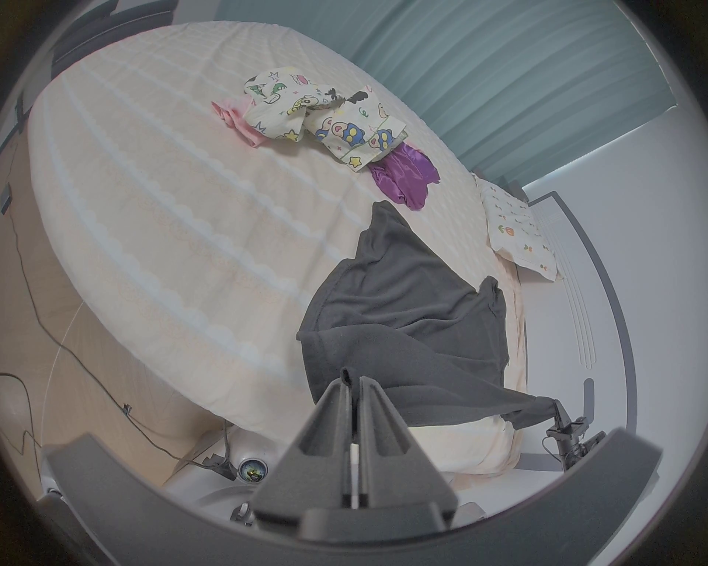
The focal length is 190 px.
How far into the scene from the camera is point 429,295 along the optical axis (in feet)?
1.067

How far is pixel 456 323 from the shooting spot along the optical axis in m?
0.349

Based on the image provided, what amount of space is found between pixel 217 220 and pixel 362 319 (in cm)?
20.3

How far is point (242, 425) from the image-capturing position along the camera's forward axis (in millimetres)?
141

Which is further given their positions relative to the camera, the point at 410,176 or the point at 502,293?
the point at 502,293

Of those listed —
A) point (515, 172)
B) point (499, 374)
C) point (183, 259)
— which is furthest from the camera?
point (515, 172)

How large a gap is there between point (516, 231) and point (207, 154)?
41.49 inches

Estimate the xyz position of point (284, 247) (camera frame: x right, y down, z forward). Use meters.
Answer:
(-0.080, -0.042, 0.213)

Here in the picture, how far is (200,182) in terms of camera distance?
17.3 cm

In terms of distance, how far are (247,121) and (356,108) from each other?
0.179 metres

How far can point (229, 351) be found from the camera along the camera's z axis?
0.151 meters

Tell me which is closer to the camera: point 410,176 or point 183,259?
point 183,259

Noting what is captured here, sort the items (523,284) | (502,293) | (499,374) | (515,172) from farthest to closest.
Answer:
(515,172), (523,284), (502,293), (499,374)

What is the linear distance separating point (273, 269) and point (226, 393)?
0.436ft

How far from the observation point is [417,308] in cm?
29.6

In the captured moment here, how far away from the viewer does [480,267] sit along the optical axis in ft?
1.763

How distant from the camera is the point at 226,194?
18.8 centimetres

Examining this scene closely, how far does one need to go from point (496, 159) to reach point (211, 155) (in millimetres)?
1806

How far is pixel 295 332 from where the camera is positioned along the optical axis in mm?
190

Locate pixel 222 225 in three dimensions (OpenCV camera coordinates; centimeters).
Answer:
(-14.1, -6.2, 17.8)

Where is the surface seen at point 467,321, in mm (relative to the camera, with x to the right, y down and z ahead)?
(254, 86, 382)

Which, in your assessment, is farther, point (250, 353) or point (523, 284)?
point (523, 284)

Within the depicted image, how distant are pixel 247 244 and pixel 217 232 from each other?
0.117ft
